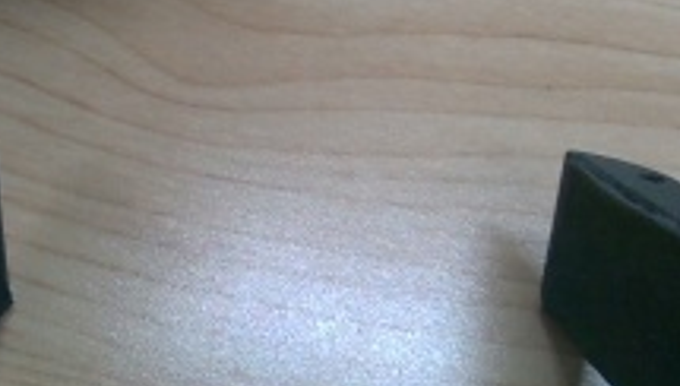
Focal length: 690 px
How far away from the viewer does the spot at pixel [270, 327] sit, in inches? Answer in a sentence. The camera sees the spot at pixel [270, 327] at a depth of 4.0 inches.
How far away from the viewer does the spot at pixel [441, 311] sit, in inches? Answer in a sentence. The camera sees the spot at pixel [441, 311] at a depth of 4.2 inches.
How far away from the viewer does the spot at pixel [219, 150] sit, in inches? Answer in a sentence. The camera sees the spot at pixel [219, 150] at a depth of 4.4 inches.
How far away from the viewer does the spot at pixel [102, 346] sit, in inches? Answer in a sentence. The camera sees the spot at pixel [102, 346] at a depth of 3.8 inches.
